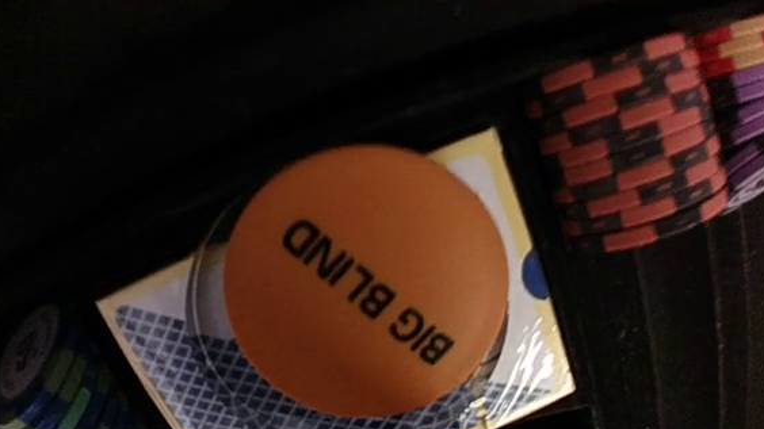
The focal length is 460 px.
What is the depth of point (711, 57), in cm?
8.1
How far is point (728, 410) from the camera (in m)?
0.14
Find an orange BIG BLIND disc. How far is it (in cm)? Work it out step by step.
Location: (366, 272)
Edges: (225, 281), (507, 281)
Span in the image = 507 - 225 = 282 px
True span ≈ 4.7 cm
Distance = focal length × true span / span in the image = 460 × 4.7 / 282 = 7.7 cm
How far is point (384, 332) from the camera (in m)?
0.08
